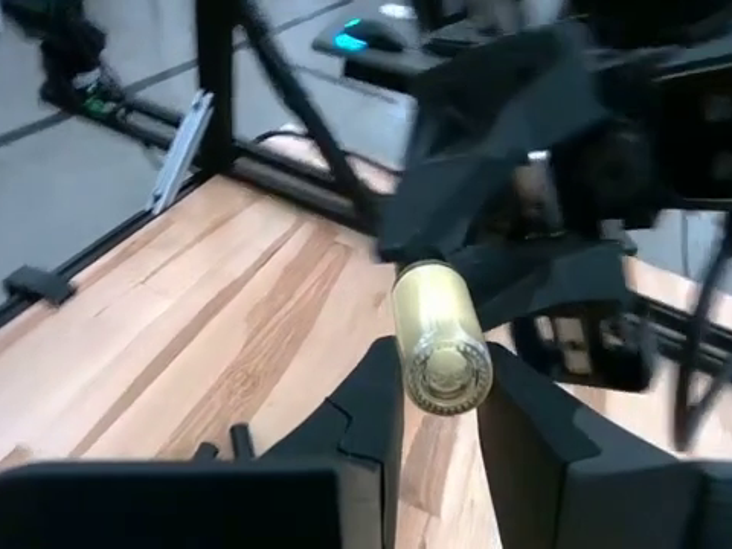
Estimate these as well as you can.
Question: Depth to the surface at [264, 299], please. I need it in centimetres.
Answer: 51.2

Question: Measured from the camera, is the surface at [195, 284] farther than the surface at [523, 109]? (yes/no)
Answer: Yes

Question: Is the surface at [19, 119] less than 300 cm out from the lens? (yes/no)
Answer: Yes

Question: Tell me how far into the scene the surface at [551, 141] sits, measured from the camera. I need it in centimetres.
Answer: 13.7

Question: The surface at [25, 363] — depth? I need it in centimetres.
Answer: 41.8

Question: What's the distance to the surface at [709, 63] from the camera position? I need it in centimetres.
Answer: 13.6

